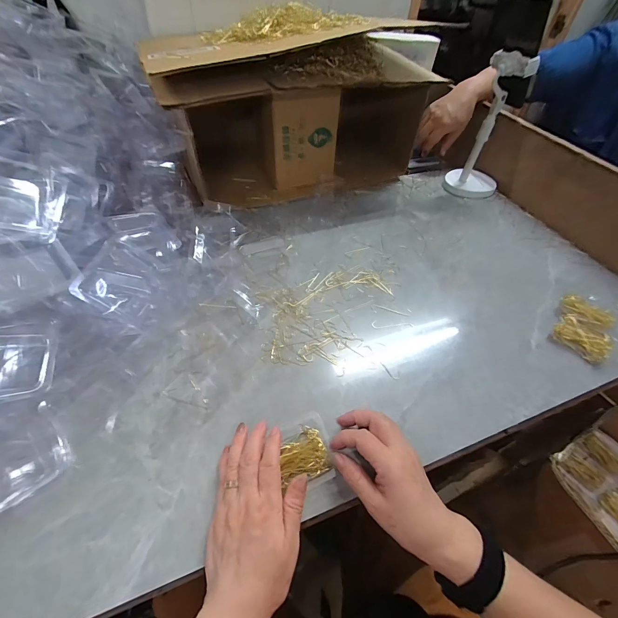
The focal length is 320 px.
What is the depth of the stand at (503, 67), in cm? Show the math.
Opposite edges: (515, 50), (463, 197)
Physical span ≈ 33.8 cm
Apparent span = √((515 − 463)² + (197 − 50)²) = 156 px
Depth = focal length × physical span / apparent span = 320 × 33.8 / 156 = 69.3 cm
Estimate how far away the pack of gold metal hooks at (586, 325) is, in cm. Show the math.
Opposite edges: (557, 316), (613, 344)
Physical span ≈ 9.4 cm
Apparent span = √((613 − 557)² + (344 − 316)²) = 63 px
Depth = focal length × physical span / apparent span = 320 × 9.4 / 63 = 47.7 cm
